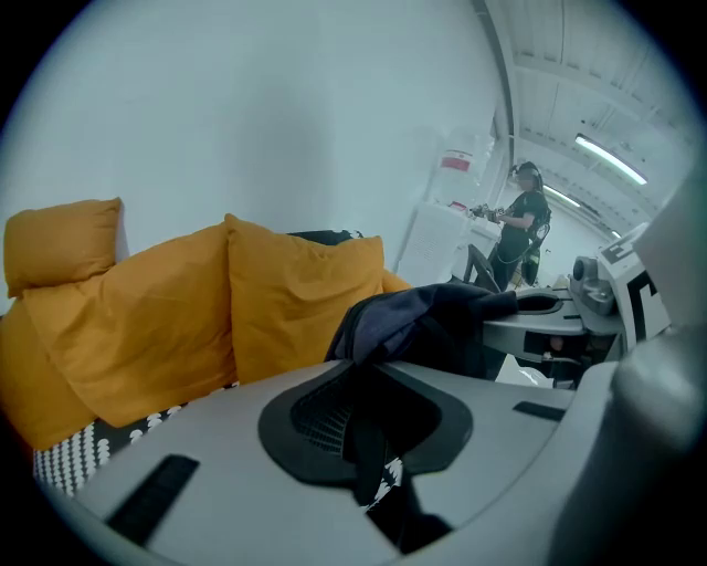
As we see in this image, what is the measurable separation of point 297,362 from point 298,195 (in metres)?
0.47

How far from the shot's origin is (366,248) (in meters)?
0.56

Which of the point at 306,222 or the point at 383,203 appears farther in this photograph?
the point at 383,203

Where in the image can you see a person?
(525, 226)

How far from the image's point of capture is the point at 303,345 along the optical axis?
34.4 cm

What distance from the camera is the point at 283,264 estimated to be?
1.034ft

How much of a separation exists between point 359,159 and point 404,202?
40.3 cm

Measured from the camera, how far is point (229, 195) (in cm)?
34.0

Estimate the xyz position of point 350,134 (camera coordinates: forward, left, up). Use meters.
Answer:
(0.465, 0.025, 0.499)

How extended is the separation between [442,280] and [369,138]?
0.87 metres

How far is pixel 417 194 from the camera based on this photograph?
88.6 centimetres

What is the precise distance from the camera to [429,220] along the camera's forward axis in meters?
0.90

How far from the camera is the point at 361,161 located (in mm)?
557

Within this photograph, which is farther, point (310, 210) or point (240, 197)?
point (310, 210)

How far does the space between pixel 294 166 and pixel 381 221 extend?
498mm

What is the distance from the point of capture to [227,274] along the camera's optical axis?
0.28 m

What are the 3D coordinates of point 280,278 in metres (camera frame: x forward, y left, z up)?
(0.306, 0.151, 0.003)

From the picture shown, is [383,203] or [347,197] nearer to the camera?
[347,197]
